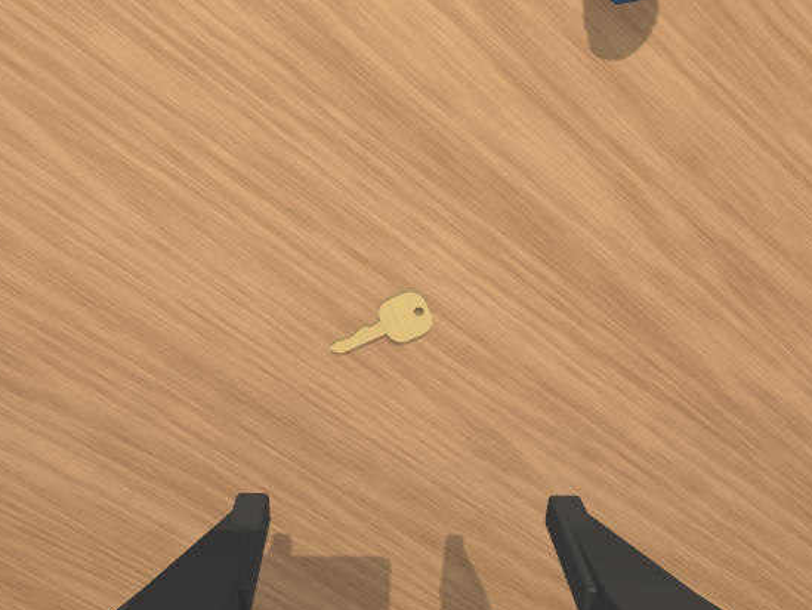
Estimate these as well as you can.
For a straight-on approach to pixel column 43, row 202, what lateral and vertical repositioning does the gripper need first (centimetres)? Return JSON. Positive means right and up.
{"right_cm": -13.1, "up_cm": 4.8}
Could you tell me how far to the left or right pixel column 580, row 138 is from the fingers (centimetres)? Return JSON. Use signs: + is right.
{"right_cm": 6.7}
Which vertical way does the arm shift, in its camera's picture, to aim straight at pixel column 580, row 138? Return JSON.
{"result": "up"}
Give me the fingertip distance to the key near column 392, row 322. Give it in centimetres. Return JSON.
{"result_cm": 9.3}
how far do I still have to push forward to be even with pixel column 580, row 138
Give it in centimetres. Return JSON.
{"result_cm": 10.0}
